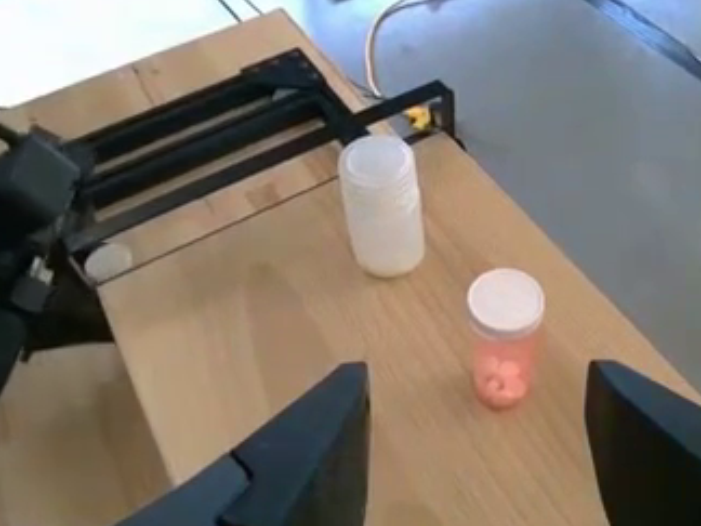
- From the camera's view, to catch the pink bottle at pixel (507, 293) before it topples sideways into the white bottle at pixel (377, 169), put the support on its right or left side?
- left
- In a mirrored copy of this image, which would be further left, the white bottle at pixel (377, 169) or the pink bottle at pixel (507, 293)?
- the pink bottle
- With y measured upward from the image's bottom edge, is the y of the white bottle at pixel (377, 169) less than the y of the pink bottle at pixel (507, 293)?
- no
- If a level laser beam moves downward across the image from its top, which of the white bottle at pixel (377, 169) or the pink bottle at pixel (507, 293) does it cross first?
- the white bottle
